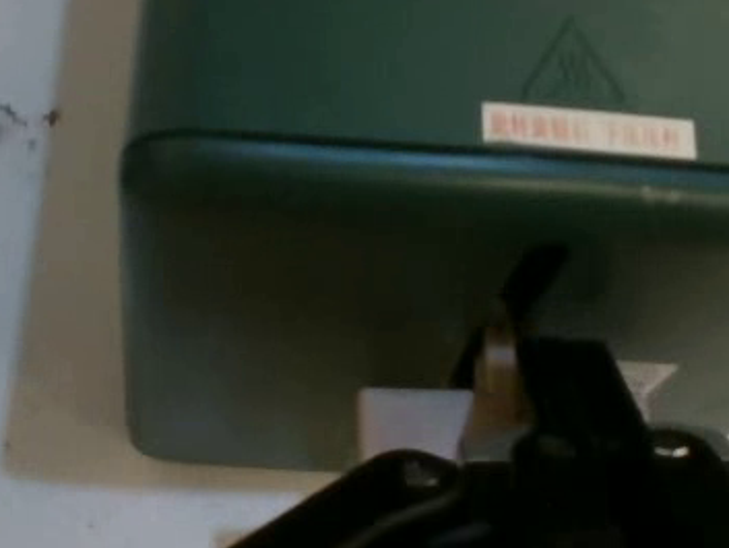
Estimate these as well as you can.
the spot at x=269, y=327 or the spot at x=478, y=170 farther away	the spot at x=269, y=327
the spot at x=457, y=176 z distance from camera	7 inches
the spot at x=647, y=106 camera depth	7 inches
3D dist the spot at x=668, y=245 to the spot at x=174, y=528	6 inches
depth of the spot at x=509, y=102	7 inches
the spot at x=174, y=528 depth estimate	12 inches
